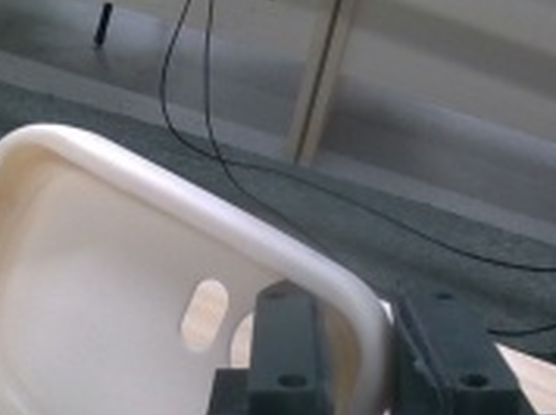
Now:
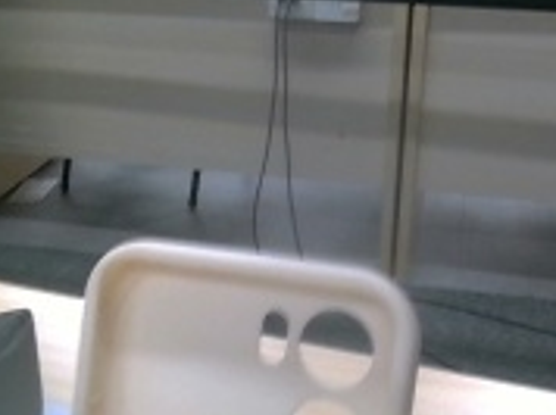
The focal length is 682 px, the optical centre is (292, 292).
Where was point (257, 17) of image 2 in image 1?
out of view
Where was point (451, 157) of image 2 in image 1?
[381, 47]
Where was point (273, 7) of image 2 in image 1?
out of view
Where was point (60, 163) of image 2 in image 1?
out of view
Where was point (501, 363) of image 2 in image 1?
[388, 265]
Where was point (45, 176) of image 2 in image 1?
out of view
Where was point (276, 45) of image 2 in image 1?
out of view
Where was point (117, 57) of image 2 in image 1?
out of view
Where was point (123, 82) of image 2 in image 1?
out of view
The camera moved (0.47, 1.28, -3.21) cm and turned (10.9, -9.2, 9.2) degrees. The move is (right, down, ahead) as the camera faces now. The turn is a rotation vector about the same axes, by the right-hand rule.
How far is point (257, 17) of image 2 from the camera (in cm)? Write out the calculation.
In image 1: out of view, so can't triangulate
Depth ≈ 130.5 cm
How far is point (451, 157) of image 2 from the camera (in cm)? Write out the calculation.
In image 1: (381, 47)
Lens distortion: small
Without the rotation = (381, 47) rotated by (-10.9, 9.2, -9.2) degrees = (458, 161)
Disparity in x = 458 - 451 = 7 px, too small to triangulate
Depth ≈ 137.5 cm
